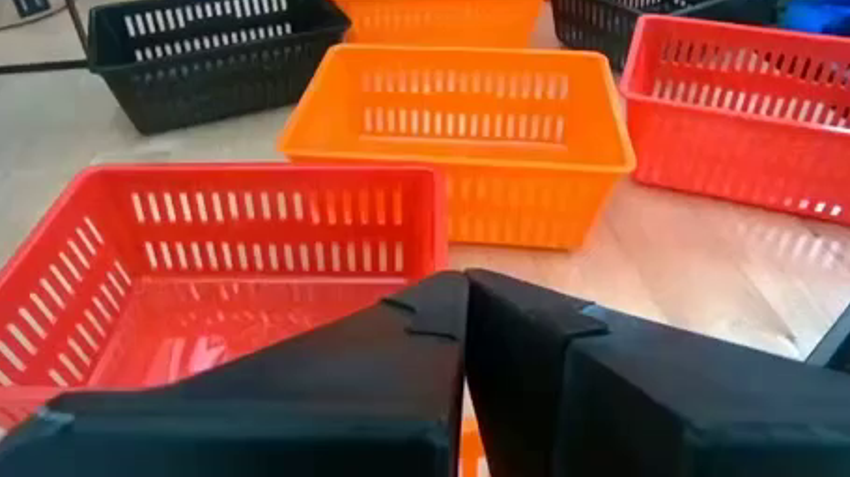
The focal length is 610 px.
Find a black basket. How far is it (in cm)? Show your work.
Position in the image: (206, 57)
Edge pixels: (97, 74), (342, 36)
Size in pixels = √((342 − 97)² + (74 − 36)²) = 248 px
Actual size ≈ 14.6 cm
Depth = focal length × actual size / size in pixels = 610 × 14.6 / 248 = 35.9 cm
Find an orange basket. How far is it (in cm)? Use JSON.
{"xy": [492, 113], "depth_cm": 35.9}
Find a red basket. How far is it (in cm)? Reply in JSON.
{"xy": [750, 92], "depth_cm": 36.1}
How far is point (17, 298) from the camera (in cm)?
21.3
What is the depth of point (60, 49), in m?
0.484
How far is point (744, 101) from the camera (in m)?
0.365
